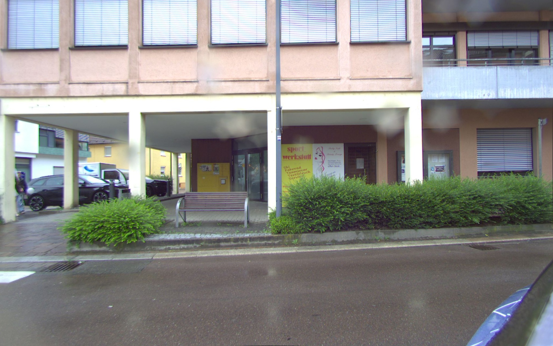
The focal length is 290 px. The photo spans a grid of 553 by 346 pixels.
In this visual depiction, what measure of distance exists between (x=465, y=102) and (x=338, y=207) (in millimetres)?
7074

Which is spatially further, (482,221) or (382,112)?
(382,112)

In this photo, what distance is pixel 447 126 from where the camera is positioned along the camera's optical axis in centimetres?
1057

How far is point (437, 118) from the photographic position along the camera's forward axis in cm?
1057

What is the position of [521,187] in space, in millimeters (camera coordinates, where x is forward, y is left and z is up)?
(7470, -6504, -446)

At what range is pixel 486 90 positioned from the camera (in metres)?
9.05

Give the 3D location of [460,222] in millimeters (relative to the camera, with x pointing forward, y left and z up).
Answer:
(7046, -4632, -1252)

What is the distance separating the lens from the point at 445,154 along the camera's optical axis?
34.9 feet

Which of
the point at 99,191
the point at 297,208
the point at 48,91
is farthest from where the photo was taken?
the point at 99,191

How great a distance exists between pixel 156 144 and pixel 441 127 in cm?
1447

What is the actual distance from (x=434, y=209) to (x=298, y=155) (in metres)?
5.13

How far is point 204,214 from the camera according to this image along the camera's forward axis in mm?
8988

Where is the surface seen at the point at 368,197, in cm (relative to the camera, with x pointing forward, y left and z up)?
(651, -218, -60)

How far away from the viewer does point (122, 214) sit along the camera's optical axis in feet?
19.2

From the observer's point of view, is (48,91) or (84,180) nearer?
(48,91)

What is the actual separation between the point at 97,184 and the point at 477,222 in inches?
525

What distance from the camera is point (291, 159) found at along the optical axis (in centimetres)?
1081

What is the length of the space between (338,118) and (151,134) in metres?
8.42

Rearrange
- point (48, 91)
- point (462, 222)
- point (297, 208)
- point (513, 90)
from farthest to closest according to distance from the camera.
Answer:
point (513, 90) > point (48, 91) > point (462, 222) > point (297, 208)

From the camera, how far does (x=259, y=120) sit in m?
10.1

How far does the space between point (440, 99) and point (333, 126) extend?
361 centimetres

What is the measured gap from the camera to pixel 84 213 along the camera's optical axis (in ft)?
18.7

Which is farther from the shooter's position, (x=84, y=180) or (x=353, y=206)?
(x=84, y=180)
